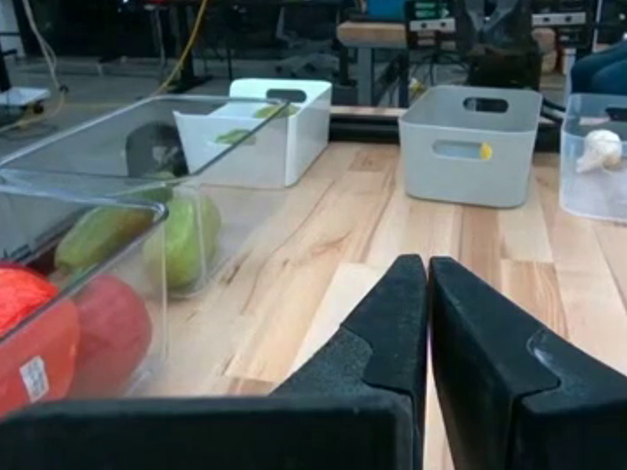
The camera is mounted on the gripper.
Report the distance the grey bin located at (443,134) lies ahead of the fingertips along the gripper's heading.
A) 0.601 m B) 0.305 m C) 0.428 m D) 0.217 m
C) 0.428 m
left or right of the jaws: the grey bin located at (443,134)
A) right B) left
A) right
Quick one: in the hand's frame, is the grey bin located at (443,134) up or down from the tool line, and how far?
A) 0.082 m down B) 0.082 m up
A) 0.082 m down
